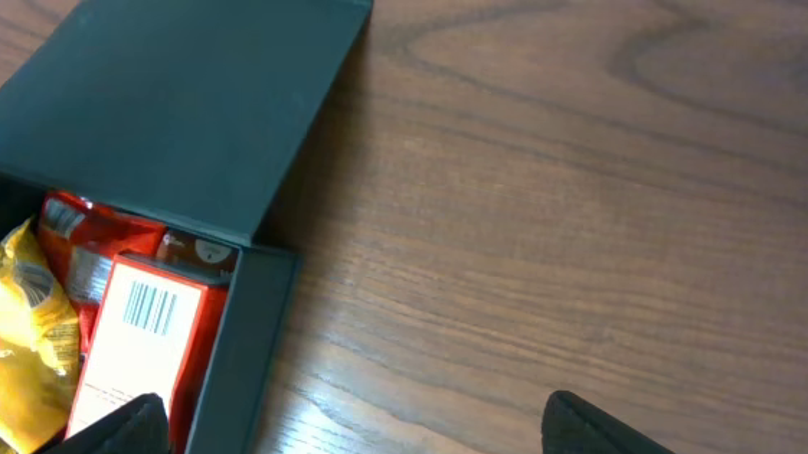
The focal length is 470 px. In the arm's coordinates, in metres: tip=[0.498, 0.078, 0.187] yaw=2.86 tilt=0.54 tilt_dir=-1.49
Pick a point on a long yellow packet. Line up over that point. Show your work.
Long yellow packet: at (5, 317)
Going straight down, the gripper lands at: (416, 336)
Error right in the image ≈ -0.226 m
Error up in the image ≈ 0.011 m
Image right, in the arm's axes = (cos(yaw), sin(yaw)) = (cos(2.86), sin(2.86)) = (-0.961, 0.278)
Image up, in the arm's axes = (-sin(yaw), cos(yaw)) = (-0.278, -0.961)
Move = error right * image right + error up * image up = -0.226 * (-0.961, 0.278) + 0.011 * (-0.278, -0.961) = (0.214, -0.073) m
New position = tip + move = (0.498, 0.078) + (0.214, -0.073) = (0.712, 0.005) m
Length of the move = sqrt(0.214^2 + (-0.073)^2) = 0.226 m
Already lined up (within 0.02 m)? 0.226 >= 0.02, so no
